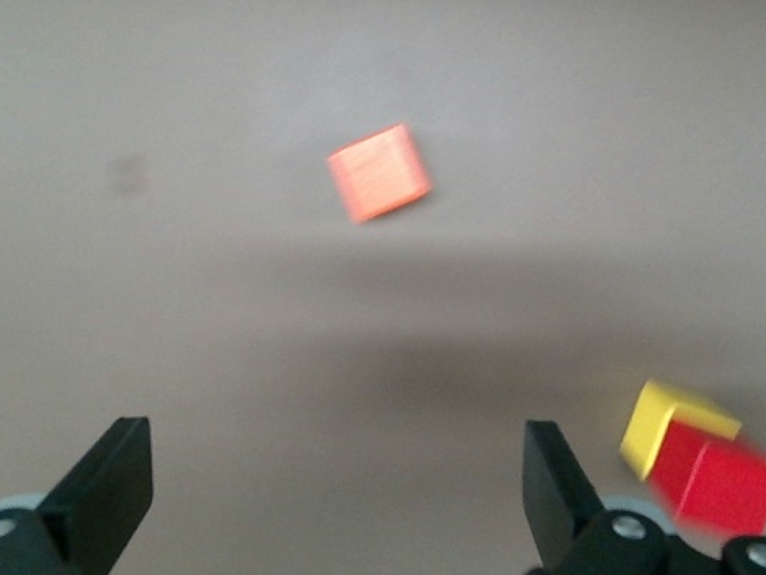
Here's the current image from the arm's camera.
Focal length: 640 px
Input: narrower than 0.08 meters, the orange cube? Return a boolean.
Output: true
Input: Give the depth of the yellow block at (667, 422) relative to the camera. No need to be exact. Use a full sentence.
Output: The distance between the lens and the yellow block at (667, 422) is 0.42 meters.
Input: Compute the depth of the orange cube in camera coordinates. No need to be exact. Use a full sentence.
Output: In camera coordinates, the orange cube has a depth of 0.42 meters.
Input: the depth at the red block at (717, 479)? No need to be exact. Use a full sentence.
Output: The estimated depth of the red block at (717, 479) from the camera is 0.37 meters.
